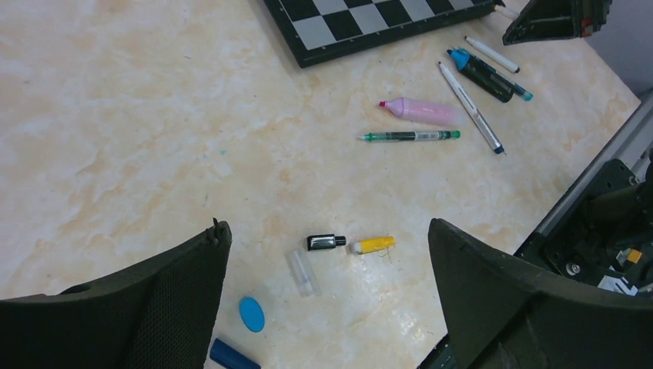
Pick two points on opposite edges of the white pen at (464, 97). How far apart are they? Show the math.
Physical size ≈ 12.9 cm
Edges: (440, 62), (501, 152)
Apparent size = √((501 - 440)² + (152 - 62)²) = 109 px
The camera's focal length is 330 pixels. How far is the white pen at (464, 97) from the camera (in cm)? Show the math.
Distance = focal length × physical size / apparent size = 330 × 12.9 / 109 = 39.1 cm
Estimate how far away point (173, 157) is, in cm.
29.0
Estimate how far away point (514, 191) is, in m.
0.38
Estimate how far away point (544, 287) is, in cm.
7.5
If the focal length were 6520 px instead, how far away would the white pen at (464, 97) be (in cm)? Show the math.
Distance = focal length × physical size / apparent size = 6520 × 12.9 / 109 = 771.6 cm
